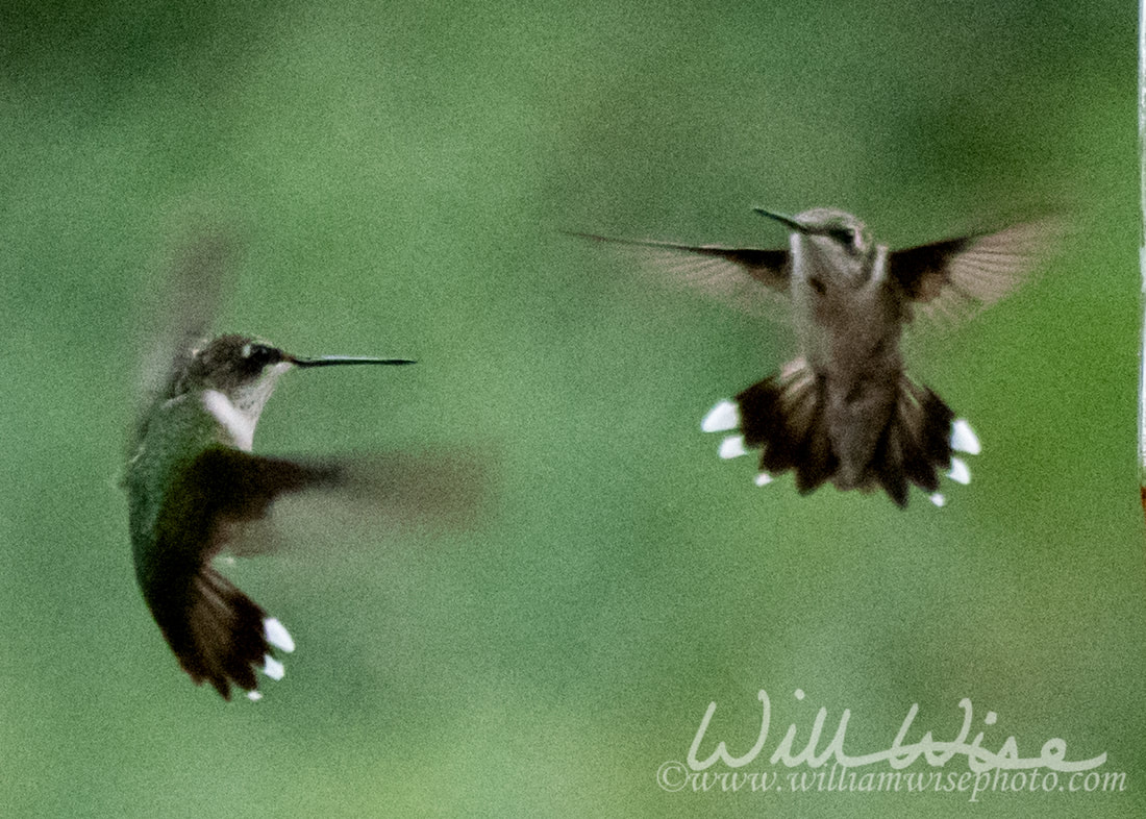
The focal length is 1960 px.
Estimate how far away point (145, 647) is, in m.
0.326
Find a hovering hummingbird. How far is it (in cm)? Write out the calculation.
Position in the image: (851, 348)
Edges: (707, 414), (1034, 266)
Apparent span = √((1034 − 707)² + (414 − 266)²) = 359 px
Physical span ≈ 5.9 cm
Depth = focal length × physical span / apparent span = 1960 × 5.9 / 359 = 32.2 cm
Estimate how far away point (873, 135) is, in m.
0.321
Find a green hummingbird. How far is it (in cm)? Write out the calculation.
Position in the image: (239, 482)
Edges: (204, 234), (276, 678)
Apparent span = √((276 − 204)² + (678 − 234)²) = 450 px
Physical span ≈ 7.3 cm
Depth = focal length × physical span / apparent span = 1960 × 7.3 / 450 = 31.8 cm
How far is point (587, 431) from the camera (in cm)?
32.5
